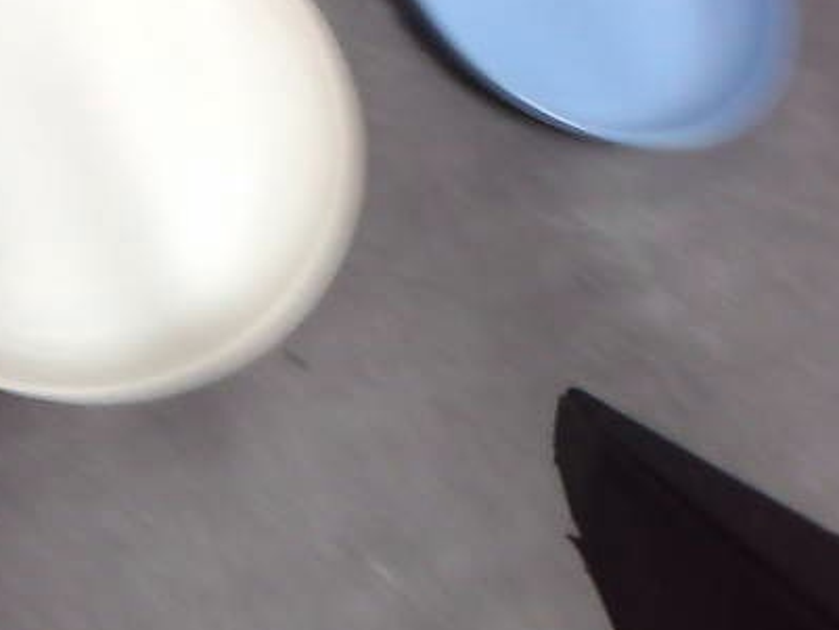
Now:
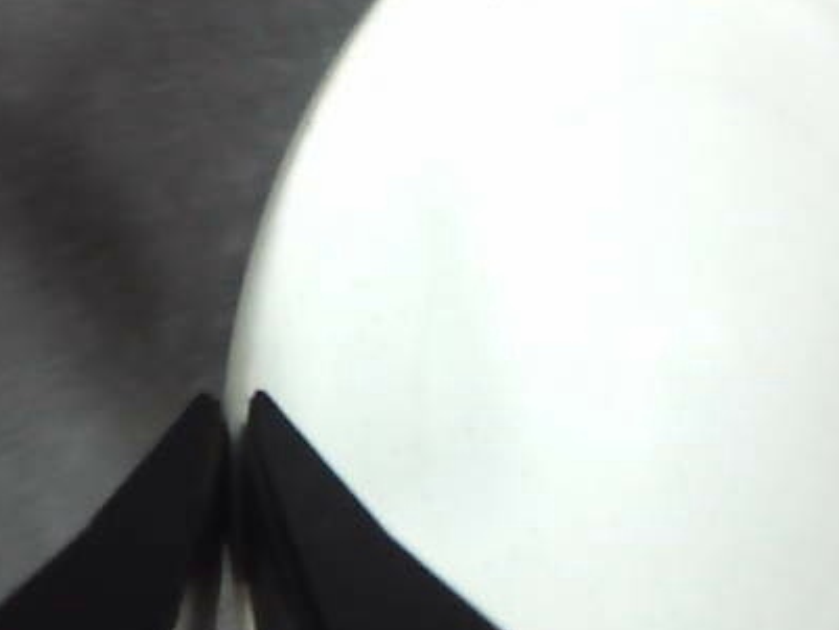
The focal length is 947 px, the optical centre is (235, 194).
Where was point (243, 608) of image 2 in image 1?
on the gripper
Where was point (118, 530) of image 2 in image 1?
on the gripper
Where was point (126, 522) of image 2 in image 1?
on the gripper
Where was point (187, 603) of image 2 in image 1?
on the gripper
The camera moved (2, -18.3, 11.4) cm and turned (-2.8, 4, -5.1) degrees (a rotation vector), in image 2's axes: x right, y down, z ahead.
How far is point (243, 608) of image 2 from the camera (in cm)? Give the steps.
Match in image 1: it moves with the camera, so can't triangulate
Depth by eye ~ 11.2 cm
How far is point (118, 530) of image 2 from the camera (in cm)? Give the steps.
Match in image 1: it moves with the camera, so can't triangulate
Depth by eye ~ 8.8 cm
